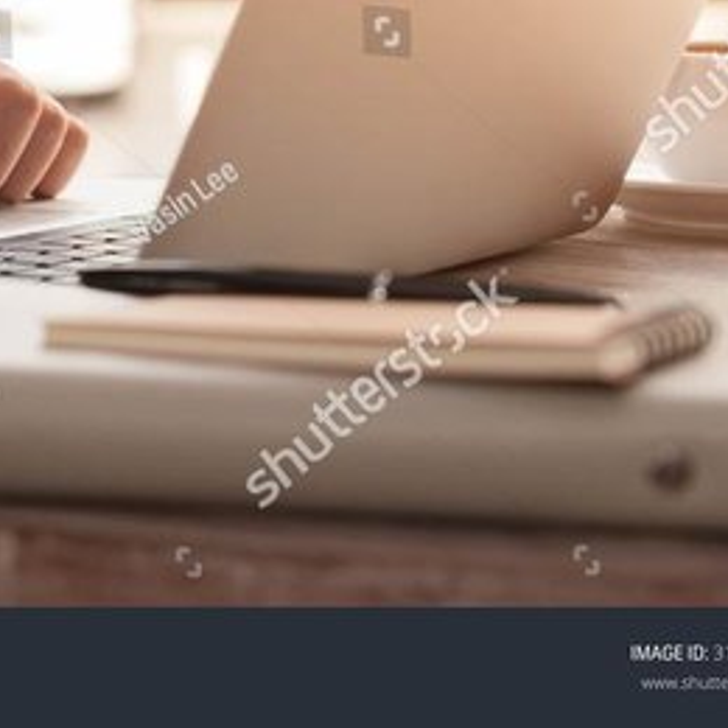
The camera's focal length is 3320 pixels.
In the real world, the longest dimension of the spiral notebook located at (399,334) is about 15.1 cm.
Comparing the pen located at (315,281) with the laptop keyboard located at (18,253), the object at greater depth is the laptop keyboard.
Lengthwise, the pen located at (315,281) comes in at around 13.2 cm.
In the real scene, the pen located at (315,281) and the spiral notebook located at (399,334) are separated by 4.8 cm, point to point.
